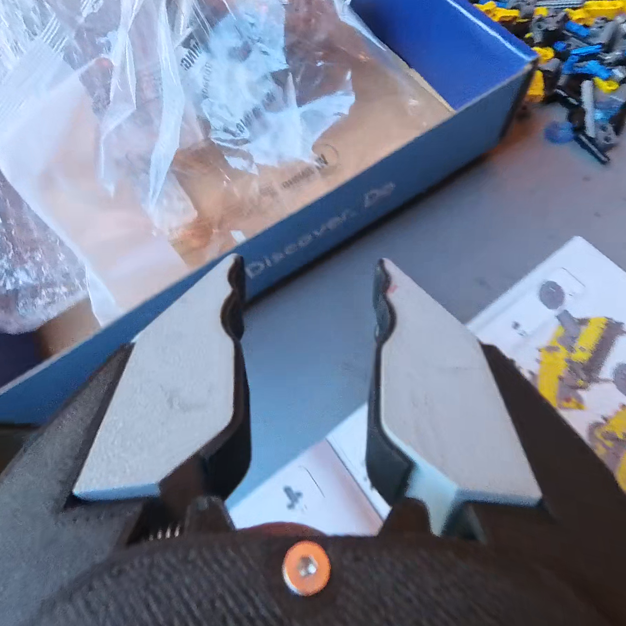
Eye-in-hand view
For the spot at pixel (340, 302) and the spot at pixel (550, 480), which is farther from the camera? The spot at pixel (340, 302).
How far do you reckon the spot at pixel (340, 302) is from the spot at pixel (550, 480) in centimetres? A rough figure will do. ~17 centimeters.
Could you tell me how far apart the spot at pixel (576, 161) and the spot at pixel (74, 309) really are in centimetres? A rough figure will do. ~32 centimeters.
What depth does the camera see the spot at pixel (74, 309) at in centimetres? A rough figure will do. ~25 centimeters.
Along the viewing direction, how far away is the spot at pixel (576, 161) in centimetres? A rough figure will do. ~24 centimeters.
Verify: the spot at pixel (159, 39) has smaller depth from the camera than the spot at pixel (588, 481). No.
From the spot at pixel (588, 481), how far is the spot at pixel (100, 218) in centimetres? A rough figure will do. ~20 centimeters.
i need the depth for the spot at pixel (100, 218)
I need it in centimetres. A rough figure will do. ~18 centimeters.
